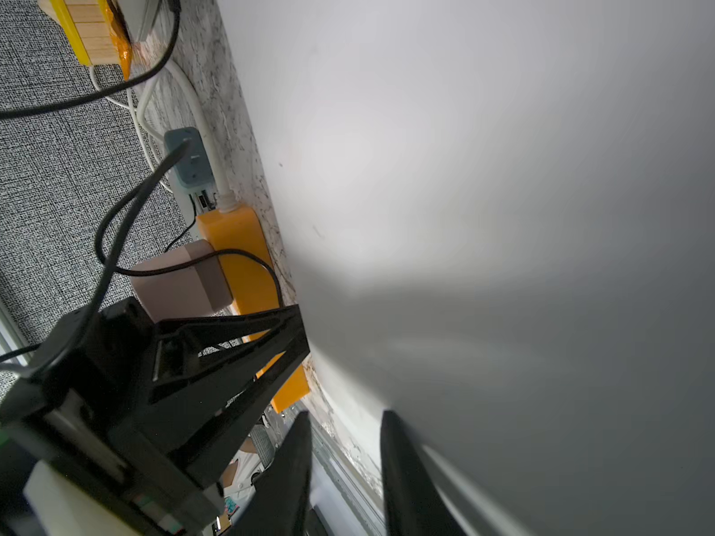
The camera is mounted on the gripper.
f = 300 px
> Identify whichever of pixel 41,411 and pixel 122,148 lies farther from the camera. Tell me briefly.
Pixel 122,148, it's more distant.
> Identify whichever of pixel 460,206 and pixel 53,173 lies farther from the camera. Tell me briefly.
Pixel 53,173, it's more distant.
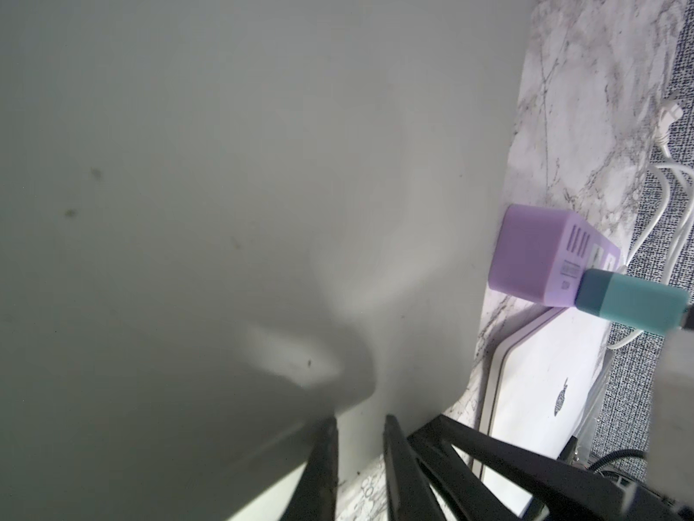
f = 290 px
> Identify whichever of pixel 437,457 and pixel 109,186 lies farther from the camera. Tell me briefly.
Pixel 437,457, it's more distant.
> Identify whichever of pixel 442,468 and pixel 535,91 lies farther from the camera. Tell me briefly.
Pixel 535,91, it's more distant.
